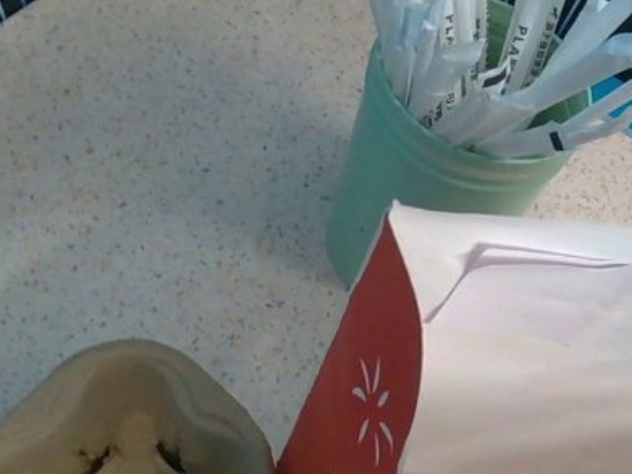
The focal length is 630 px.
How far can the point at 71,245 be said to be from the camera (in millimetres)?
390

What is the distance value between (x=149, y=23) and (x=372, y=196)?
266 mm

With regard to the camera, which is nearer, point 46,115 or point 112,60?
point 46,115

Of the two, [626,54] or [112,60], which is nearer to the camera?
[626,54]

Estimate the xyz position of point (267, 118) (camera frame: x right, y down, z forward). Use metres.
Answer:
(-0.033, -0.083, 0.460)

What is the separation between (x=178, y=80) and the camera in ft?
1.531

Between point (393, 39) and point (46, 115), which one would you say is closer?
point (393, 39)

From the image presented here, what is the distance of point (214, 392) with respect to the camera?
0.849 feet

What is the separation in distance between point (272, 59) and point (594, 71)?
0.343 m

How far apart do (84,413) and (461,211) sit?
18.5 centimetres

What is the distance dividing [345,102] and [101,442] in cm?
30.0

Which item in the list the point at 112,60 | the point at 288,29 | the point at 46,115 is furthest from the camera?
the point at 288,29

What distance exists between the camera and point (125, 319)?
14.58 inches

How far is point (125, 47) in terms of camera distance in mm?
476

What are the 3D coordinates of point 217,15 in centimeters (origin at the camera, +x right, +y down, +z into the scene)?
(-7.4, -16.9, 50.5)

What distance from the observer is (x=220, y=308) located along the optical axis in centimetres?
38.1

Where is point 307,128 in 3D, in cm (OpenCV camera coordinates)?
(-0.5, -7.7, 46.0)

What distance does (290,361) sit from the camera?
36.9 centimetres

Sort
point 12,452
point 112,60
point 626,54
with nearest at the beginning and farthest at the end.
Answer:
point 626,54, point 12,452, point 112,60

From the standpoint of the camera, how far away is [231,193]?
1.390 feet

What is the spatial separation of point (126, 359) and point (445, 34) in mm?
177

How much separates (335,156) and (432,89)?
0.708 feet

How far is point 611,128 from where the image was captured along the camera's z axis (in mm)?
231
